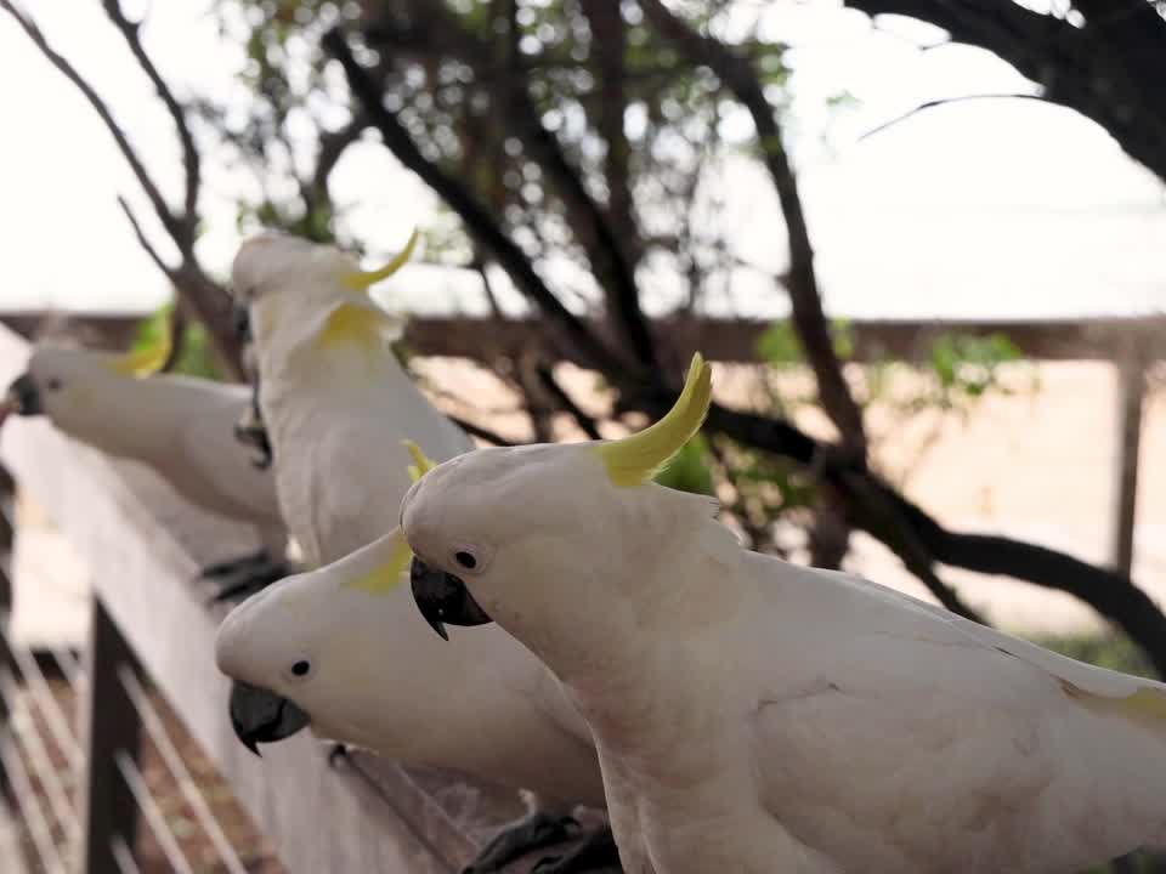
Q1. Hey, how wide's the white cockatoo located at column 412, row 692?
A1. The white cockatoo located at column 412, row 692 is approximately 15.8cm in width.

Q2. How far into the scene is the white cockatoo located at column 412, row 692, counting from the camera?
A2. The picture puts the white cockatoo located at column 412, row 692 at a depth of 117.8cm.

